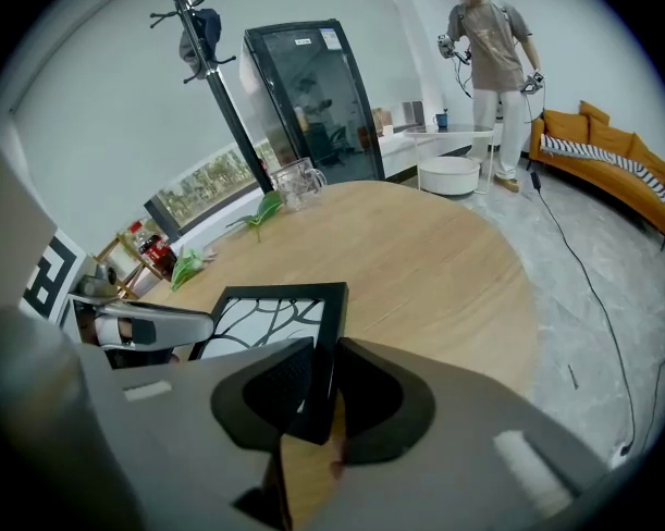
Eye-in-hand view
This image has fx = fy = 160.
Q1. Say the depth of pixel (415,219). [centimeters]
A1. 18.6

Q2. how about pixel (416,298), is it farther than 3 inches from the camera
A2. Yes

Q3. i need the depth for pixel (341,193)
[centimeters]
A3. 30.7

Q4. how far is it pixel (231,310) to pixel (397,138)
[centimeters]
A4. 145.0

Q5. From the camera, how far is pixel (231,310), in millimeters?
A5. 144

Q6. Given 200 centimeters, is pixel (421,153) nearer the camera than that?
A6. Yes

